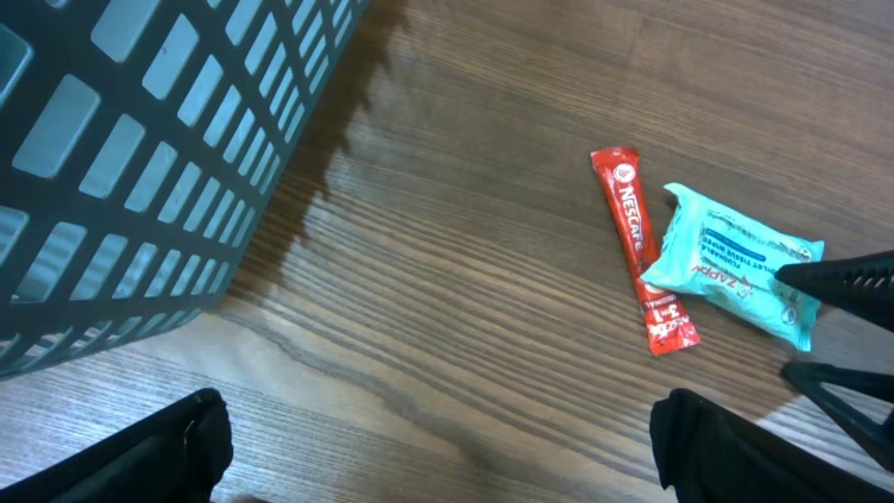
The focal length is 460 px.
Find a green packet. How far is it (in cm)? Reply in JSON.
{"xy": [724, 252], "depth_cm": 30.7}
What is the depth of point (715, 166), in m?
0.348
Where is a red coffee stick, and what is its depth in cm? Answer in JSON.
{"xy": [616, 161], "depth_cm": 33.6}
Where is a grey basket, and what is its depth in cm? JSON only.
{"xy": [159, 90], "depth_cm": 14.9}
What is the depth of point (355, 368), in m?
0.312
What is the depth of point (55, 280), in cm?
14.2
